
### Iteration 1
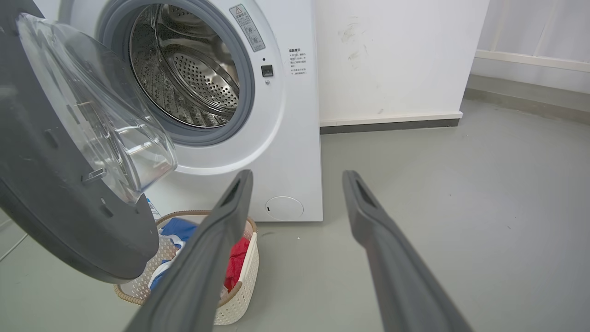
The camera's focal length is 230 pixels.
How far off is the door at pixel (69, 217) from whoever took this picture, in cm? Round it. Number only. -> 18
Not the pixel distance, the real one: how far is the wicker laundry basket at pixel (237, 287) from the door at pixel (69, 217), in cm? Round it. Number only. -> 33

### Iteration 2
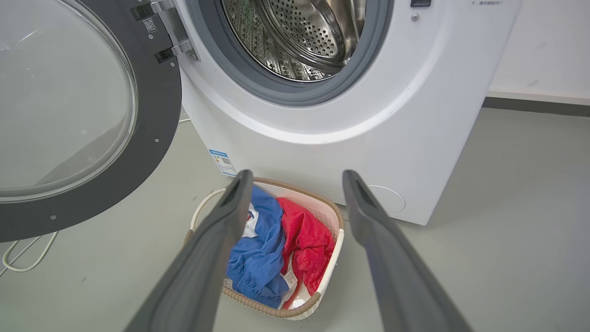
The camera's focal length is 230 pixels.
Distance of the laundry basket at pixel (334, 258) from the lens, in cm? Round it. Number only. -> 37
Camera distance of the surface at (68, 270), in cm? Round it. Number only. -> 64
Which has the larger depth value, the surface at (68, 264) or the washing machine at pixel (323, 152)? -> surface at (68, 264)
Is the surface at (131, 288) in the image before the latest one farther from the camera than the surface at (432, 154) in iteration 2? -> yep
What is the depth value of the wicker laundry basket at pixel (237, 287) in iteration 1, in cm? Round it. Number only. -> 44
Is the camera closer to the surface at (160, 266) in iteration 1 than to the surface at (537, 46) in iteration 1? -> yep
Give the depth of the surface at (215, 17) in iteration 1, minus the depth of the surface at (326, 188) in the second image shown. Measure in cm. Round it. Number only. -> -17
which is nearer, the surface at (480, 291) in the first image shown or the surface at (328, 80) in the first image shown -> surface at (480, 291) in the first image shown
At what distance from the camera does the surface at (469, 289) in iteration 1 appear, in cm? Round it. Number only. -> 52
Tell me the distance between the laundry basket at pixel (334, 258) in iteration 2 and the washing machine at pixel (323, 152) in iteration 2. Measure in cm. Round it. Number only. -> 21
